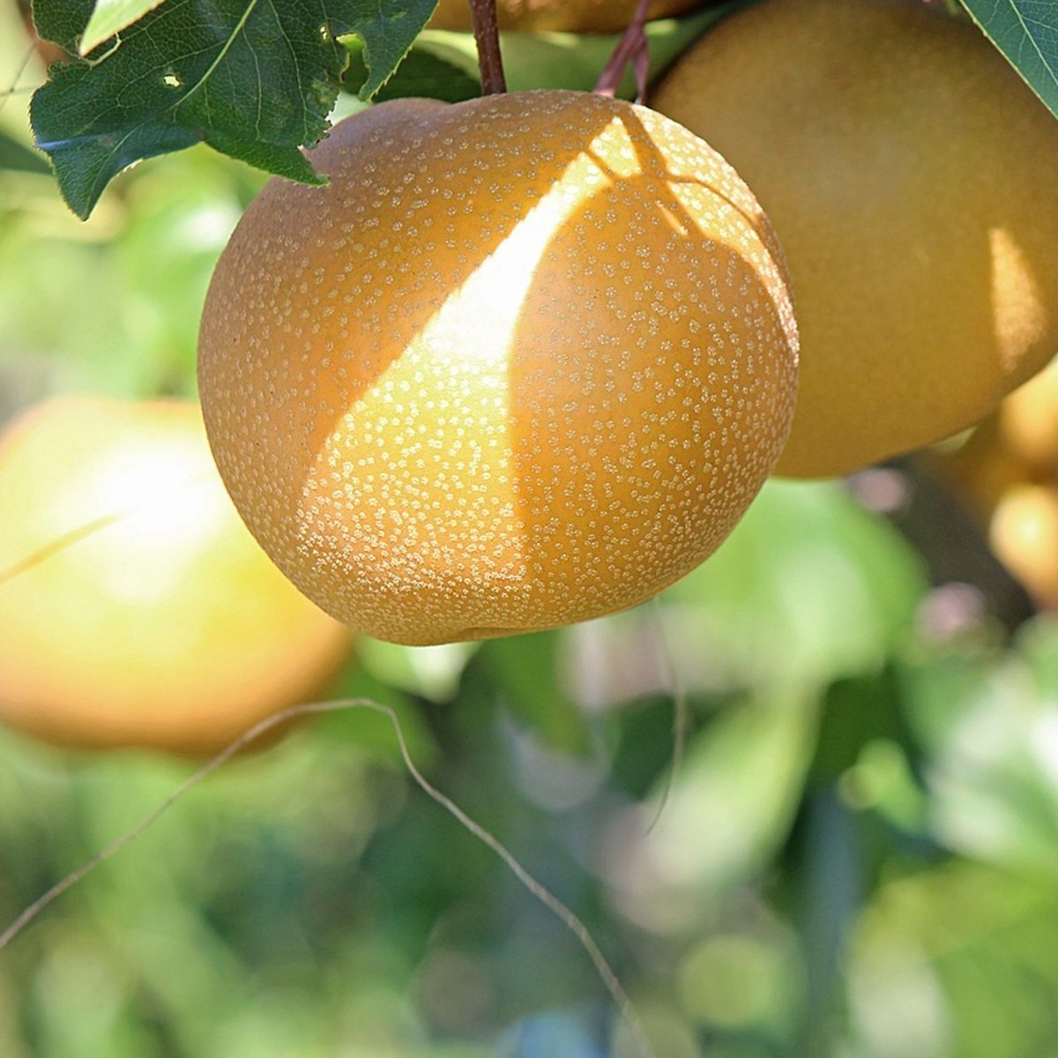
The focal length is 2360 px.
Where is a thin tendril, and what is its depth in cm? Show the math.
Position in the image: (676, 708)
Edges: (655, 598), (657, 824)
Span in the image = sqrt((657 - 655)^2 + (824 - 598)^2) = 226 px
True span: about 4.2 cm
Depth = focal length * true span / span in the image = 2360 * 4.2 / 226 = 43.9 cm
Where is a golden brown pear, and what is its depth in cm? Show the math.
Position in the image: (499, 361)
Edges: (220, 459), (778, 264)
Span in the image = sqrt((778 - 220)^2 + (459 - 264)^2) = 591 px
True span: about 8.4 cm
Depth = focal length * true span / span in the image = 2360 * 8.4 / 591 = 33.5 cm
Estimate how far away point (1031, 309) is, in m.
0.402
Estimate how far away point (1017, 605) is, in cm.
67.5
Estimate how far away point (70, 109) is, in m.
0.319
